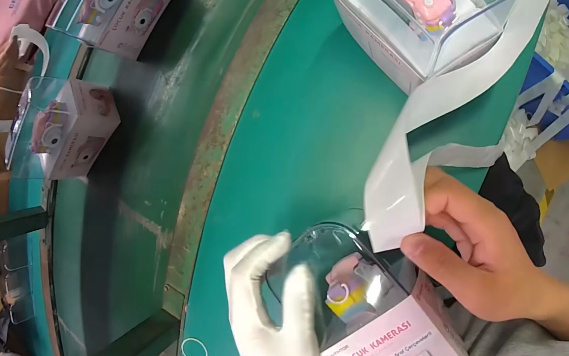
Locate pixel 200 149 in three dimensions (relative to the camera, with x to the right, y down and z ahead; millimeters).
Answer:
(-115, -41, 415)

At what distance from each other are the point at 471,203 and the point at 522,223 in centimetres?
28.8

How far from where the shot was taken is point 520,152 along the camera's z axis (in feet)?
2.781

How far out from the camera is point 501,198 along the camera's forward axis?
14.07 inches

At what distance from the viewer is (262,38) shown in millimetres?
387

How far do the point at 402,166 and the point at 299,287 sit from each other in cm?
11.2

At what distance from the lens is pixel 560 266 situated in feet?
2.761

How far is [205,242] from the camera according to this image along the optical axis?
41.3cm

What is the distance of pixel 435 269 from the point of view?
175mm

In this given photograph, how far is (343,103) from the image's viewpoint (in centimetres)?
35.3

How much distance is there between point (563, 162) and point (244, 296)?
4.177ft

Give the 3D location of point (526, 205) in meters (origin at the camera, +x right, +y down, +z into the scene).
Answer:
(0.356, 0.029, 0.361)

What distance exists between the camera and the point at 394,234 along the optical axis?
181mm

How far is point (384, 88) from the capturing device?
1.110ft

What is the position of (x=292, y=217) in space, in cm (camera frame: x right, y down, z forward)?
(0.9, 4.7, 37.1)
